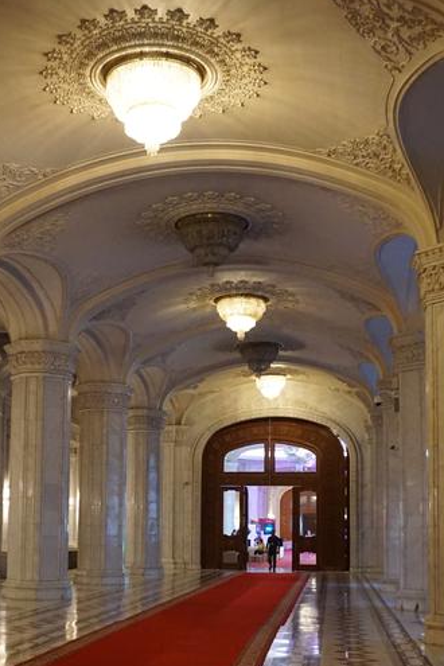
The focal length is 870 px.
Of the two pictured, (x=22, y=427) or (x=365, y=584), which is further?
(x=365, y=584)

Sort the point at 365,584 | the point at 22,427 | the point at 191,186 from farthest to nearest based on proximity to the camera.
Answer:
1. the point at 365,584
2. the point at 22,427
3. the point at 191,186

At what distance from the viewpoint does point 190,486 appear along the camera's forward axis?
23230 mm

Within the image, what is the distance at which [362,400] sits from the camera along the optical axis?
21.3 meters

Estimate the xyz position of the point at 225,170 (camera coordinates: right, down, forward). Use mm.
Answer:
(14, -1543, 8820)

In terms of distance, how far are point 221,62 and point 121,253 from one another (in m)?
4.62

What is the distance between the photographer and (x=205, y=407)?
78.0 ft

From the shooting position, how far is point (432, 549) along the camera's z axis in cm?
765

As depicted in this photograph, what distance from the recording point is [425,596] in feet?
34.2

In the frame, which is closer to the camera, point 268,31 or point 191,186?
point 268,31

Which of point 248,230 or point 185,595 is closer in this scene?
point 248,230

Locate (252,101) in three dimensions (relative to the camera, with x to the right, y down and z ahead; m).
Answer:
(0.23, -1.92, 7.80)

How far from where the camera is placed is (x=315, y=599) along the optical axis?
13142mm

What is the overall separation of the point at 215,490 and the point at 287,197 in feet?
49.0

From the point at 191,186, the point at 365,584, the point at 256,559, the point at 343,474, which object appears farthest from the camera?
the point at 256,559

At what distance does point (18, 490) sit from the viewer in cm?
1180

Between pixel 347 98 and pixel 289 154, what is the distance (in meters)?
1.15

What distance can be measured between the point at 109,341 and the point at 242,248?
4.43 m

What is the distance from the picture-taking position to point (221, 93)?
301 inches

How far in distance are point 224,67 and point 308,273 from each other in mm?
5295

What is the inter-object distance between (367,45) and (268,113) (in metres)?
1.46

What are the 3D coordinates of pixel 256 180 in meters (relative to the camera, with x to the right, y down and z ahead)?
(0.34, -1.55, 9.50)

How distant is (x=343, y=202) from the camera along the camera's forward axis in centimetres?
976
